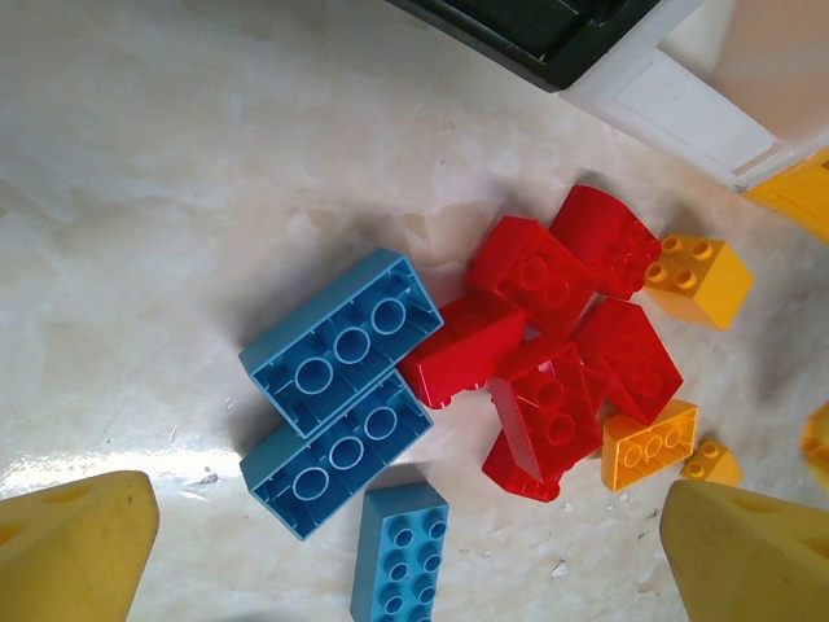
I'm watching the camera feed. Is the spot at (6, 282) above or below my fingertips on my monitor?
above
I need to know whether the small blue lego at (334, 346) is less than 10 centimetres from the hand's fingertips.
yes
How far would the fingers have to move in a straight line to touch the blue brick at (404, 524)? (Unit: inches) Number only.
5
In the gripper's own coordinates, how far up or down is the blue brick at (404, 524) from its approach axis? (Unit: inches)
down by 4
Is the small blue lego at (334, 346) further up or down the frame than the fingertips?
up
